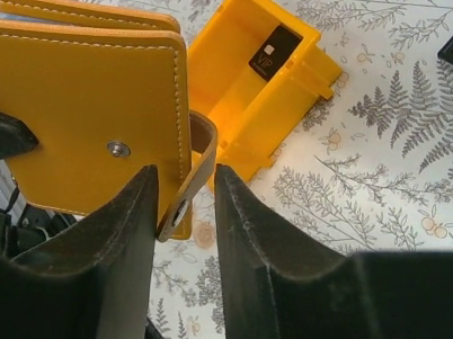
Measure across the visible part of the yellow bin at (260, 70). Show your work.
True span ~ 13.2 cm
Edges: (193, 41), (300, 121)
Span in the image = sqrt((300 - 193)**2 + (121 - 41)**2) = 134 px
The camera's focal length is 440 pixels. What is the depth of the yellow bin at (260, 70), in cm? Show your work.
Distance from the camera = focal length * true span / span in the image = 440 * 13.2 / 134 = 43.3 cm
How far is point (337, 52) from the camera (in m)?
0.429
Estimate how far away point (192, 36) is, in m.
0.576
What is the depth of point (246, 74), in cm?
49.1
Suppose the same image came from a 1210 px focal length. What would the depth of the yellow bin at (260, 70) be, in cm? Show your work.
Distance from the camera = focal length * true span / span in the image = 1210 * 13.2 / 134 = 119.2 cm
